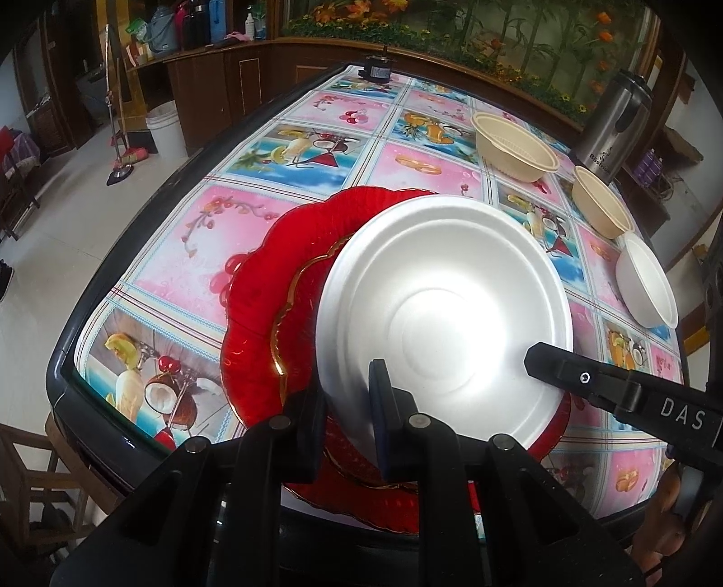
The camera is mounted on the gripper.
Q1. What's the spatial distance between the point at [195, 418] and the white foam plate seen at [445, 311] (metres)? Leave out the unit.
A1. 0.155

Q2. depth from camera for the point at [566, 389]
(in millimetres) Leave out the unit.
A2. 95

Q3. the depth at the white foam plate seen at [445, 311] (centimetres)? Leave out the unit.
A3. 14.6

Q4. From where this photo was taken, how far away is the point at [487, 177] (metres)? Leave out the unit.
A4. 0.292

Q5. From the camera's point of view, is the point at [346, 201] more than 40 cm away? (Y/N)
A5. N

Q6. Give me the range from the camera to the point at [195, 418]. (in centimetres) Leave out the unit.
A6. 13.3

